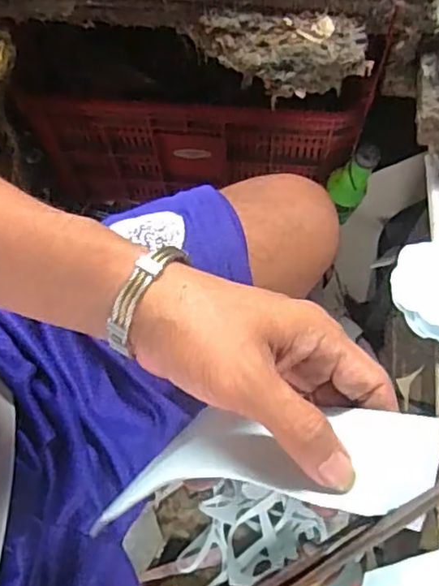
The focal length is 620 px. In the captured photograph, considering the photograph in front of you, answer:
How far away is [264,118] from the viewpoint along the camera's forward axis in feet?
2.75

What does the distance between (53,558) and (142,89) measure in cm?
62.0

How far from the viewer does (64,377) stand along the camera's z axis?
477mm

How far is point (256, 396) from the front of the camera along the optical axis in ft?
0.91

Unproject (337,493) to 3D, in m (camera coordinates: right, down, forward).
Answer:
(0.056, 0.092, 0.296)

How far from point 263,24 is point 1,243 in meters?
0.37

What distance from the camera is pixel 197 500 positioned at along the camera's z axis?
37.76 inches

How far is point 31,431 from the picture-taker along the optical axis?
46.2 centimetres

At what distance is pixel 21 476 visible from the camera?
45.5 cm

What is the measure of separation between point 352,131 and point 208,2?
348mm

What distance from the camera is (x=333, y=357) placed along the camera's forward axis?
30.5 cm

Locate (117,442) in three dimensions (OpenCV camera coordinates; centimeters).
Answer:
(-7.9, 11.4, 50.1)

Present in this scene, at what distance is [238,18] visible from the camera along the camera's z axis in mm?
569

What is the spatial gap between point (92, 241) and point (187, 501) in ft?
2.38

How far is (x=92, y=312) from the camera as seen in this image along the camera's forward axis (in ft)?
1.06

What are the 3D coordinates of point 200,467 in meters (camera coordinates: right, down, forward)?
(-0.009, 0.084, 0.312)
